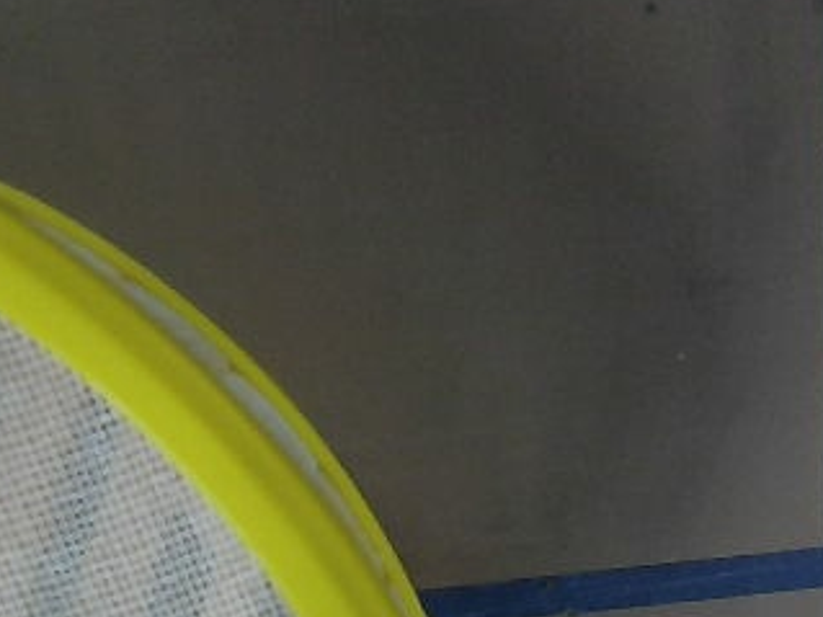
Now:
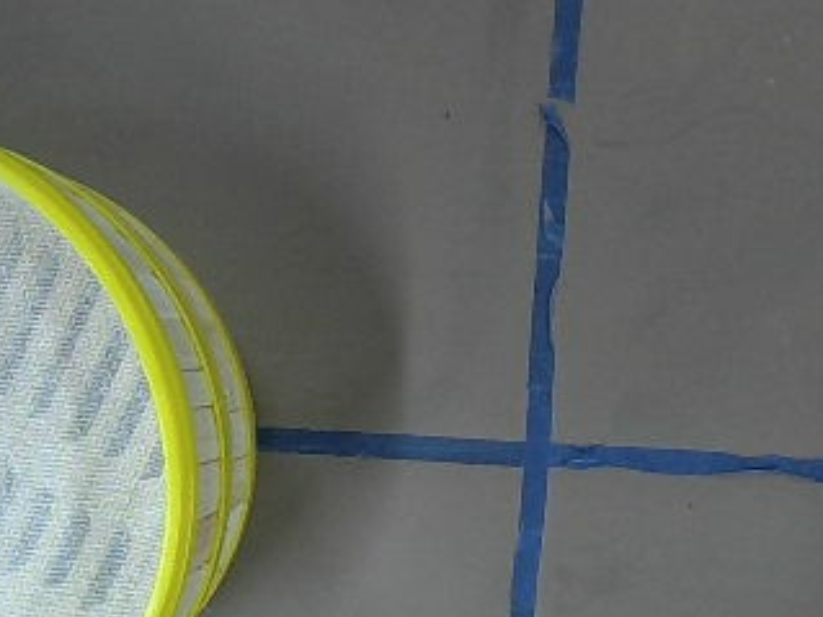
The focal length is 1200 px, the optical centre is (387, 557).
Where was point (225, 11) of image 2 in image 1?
out of view
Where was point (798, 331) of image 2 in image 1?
out of view
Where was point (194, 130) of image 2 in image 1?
[201, 101]
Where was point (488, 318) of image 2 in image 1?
[757, 354]
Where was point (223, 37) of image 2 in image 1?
out of view
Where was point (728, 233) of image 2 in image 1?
out of view
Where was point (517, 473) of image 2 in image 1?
out of view
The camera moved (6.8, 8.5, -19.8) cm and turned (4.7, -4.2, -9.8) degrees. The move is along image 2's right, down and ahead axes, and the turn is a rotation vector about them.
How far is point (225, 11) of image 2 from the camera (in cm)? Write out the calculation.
In image 1: out of view, so can't triangulate
Depth ≈ 44.9 cm
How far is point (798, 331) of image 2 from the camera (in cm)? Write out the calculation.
In image 1: out of view, so can't triangulate
Depth ≈ 45.8 cm
